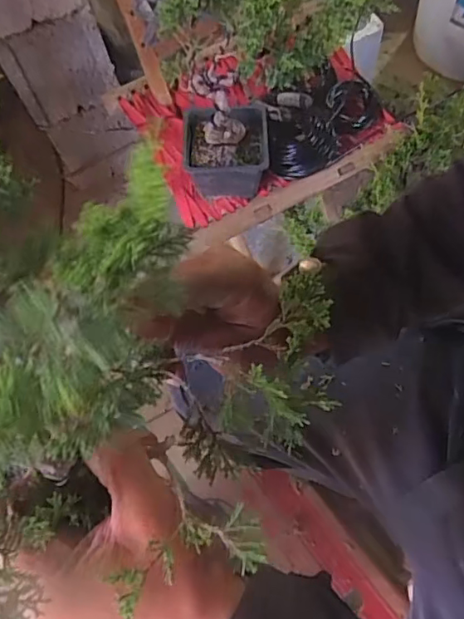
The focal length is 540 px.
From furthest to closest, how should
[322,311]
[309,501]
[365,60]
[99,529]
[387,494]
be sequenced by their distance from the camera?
1. [365,60]
2. [309,501]
3. [387,494]
4. [322,311]
5. [99,529]

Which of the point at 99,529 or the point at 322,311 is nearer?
the point at 99,529

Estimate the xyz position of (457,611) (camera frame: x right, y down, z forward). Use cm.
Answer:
(19.7, 26.3, 44.9)

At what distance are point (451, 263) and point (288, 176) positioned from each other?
455 mm

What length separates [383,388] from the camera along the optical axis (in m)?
0.512

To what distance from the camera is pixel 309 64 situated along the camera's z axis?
67.1cm

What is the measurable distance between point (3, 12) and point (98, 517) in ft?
2.639

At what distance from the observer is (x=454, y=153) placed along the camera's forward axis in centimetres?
78.2

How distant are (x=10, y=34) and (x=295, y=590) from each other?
863mm

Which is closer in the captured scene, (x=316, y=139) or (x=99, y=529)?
(x=99, y=529)

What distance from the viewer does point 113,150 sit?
1091mm

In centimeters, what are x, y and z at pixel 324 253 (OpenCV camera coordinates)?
(6.3, -3.7, 35.8)

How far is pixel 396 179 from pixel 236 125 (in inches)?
10.26

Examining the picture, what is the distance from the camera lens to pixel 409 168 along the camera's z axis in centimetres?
79.0

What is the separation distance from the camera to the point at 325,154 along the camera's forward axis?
763 millimetres

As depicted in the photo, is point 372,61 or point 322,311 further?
point 372,61

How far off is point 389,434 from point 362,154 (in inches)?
17.24

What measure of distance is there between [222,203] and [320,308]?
1.695ft

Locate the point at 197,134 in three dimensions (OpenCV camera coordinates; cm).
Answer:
(-4.5, -23.8, 74.2)

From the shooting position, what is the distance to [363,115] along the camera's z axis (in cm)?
80.9

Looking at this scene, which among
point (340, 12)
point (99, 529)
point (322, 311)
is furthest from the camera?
point (340, 12)

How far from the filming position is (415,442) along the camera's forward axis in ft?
1.624

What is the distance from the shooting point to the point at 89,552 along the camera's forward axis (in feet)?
0.745
